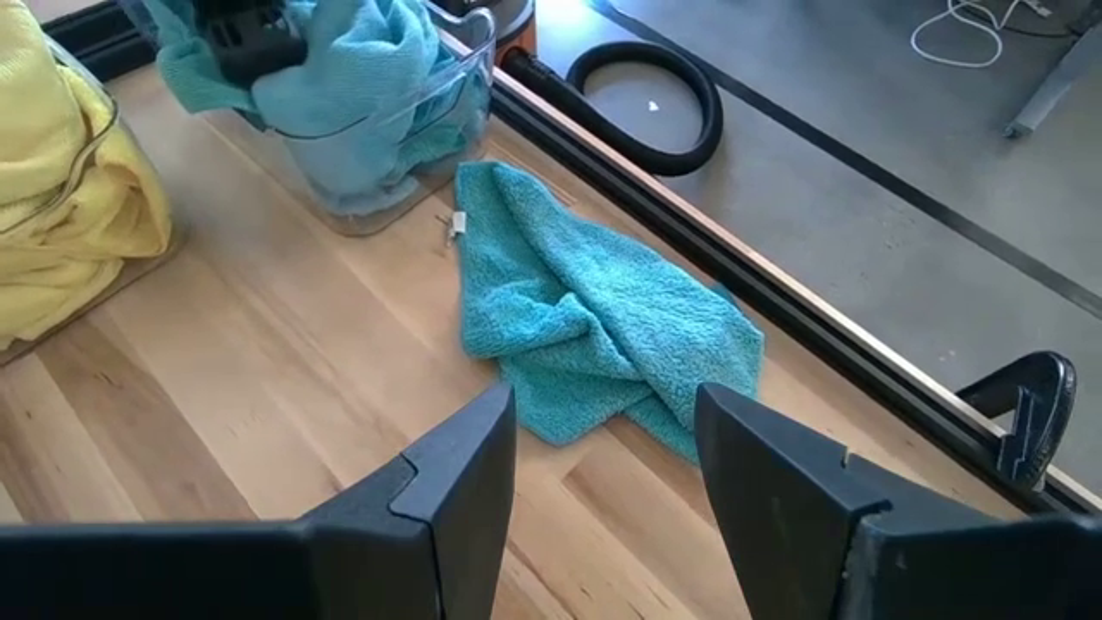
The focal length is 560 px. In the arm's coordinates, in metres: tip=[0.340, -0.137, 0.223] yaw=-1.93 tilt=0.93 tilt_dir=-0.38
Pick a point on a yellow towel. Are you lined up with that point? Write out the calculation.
Yellow towel: at (66, 243)
Spot straight below the gripper: (568, 571)
Gap right in the image ≈ -0.312 m
Gap up in the image ≈ 0.176 m
Image right, in the arm's axes = (cos(yaw), sin(yaw)) = (cos(-1.93), sin(-1.93)) = (-0.352, -0.936)
Image up, in the arm's axes = (-sin(yaw), cos(yaw)) = (0.936, -0.352)
Move = gap right × image right + gap up × image up = -0.312 × (-0.352, -0.936) + 0.176 × (0.936, -0.352) = (0.275, 0.230) m
Target = tip + move = (0.340, -0.137) + (0.275, 0.230) = (0.615, 0.093) m
Length of the move = √(0.275² + 0.230²) = 0.359 m
Lined up (within 0.02 m)? 0.359 ≥ 0.02, so no
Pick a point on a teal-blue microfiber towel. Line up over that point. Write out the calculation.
Teal-blue microfiber towel: at (606, 333)
Spot straight below the gripper: (568, 571)
Gap right in the image ≈ 0.024 m
Gap up in the image ≈ 0.134 m
Image right, in the arm's axes = (cos(yaw), sin(yaw)) = (cos(-1.93), sin(-1.93)) = (-0.352, -0.936)
Image up, in the arm's axes = (-sin(yaw), cos(yaw)) = (0.936, -0.352)
Move = gap right × image right + gap up × image up = 0.024 × (-0.352, -0.936) + 0.134 × (0.936, -0.352) = (0.117, -0.070) m
Target = tip + move = (0.340, -0.137) + (0.117, -0.070) = (0.457, -0.207) m
Length of the move = √(0.117² + (-0.070)²) = 0.136 m
Lined up before moving (within 0.02 m)? 0.136 ≥ 0.02, so no
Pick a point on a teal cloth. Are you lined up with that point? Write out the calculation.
Teal cloth: at (376, 66)
Spot straight below the gripper: (568, 571)
Gap right in the image ≈ -0.119 m
Gap up in the image ≈ 0.264 m
Image right, in the arm's axes = (cos(yaw), sin(yaw)) = (cos(-1.93), sin(-1.93)) = (-0.352, -0.936)
Image up, in the arm's axes = (-sin(yaw), cos(yaw)) = (0.936, -0.352)
Move = gap right × image right + gap up × image up = -0.119 × (-0.352, -0.936) + 0.264 × (0.936, -0.352) = (0.289, 0.018) m
Target = tip + move = (0.340, -0.137) + (0.289, 0.018) = (0.629, -0.119) m
Length of the move = √(0.289² + 0.018²) = 0.290 m
Lined up (within 0.02 m)? 0.290 ≥ 0.02, so no
